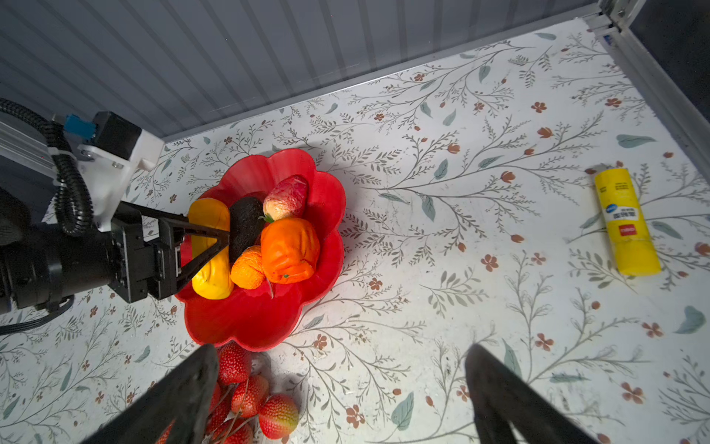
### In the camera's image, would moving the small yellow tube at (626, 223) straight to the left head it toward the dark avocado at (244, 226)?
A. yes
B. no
A

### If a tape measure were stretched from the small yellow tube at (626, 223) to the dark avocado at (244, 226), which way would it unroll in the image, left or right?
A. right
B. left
B

